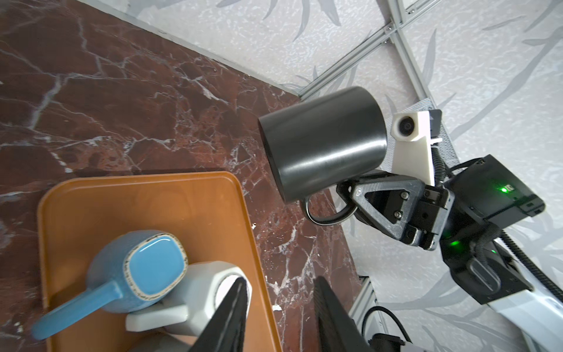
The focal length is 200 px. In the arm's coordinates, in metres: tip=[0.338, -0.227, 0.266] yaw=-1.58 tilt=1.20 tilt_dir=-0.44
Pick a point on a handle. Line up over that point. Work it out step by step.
Handle: at (94, 298)
Going straight down, the gripper lands at: (160, 298)
Error right in the picture ≈ -0.043 m
Error up in the picture ≈ 0.000 m
Picture right, in the arm's axes = (cos(yaw), sin(yaw)) = (cos(-1.58), sin(-1.58)) = (-0.009, -1.000)
Picture up, in the arm's axes = (-sin(yaw), cos(yaw)) = (1.000, -0.009)
Move = error right × picture right + error up × picture up = -0.043 × (-0.009, -1.000) + 0.000 × (1.000, -0.009) = (0.000, 0.043) m
Target = tip + move = (0.338, -0.227) + (0.000, 0.043) = (0.338, -0.184) m
Distance to move = √(0.000² + 0.043²) = 0.043 m
Lined up to begin with (within 0.02 m)? 0.043 ≥ 0.02, so no
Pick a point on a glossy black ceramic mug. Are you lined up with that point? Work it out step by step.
Glossy black ceramic mug: at (325, 136)
Going straight down, the gripper lands at: (160, 298)
Error right in the picture ≈ 0.039 m
Error up in the picture ≈ 0.105 m
Picture right, in the arm's axes = (cos(yaw), sin(yaw)) = (cos(-1.58), sin(-1.58)) = (-0.009, -1.000)
Picture up, in the arm's axes = (-sin(yaw), cos(yaw)) = (1.000, -0.009)
Move = error right × picture right + error up × picture up = 0.039 × (-0.009, -1.000) + 0.105 × (1.000, -0.009) = (0.105, -0.040) m
Target = tip + move = (0.338, -0.227) + (0.105, -0.040) = (0.443, -0.267) m
Distance to move = √(0.105² + (-0.040)²) = 0.112 m
Lined up (within 0.02 m)? 0.112 ≥ 0.02, so no
